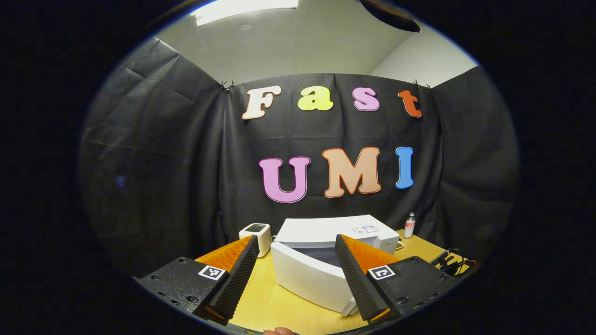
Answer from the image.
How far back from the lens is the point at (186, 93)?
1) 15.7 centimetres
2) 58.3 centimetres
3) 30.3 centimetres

2)

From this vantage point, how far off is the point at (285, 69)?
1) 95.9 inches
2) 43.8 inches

2)

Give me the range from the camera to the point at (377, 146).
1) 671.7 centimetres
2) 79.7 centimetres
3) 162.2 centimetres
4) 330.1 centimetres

2)

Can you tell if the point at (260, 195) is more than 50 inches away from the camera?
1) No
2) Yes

1)

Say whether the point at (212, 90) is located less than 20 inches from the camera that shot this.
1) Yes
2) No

2)

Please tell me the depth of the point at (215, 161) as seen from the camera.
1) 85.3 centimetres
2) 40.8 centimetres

1)

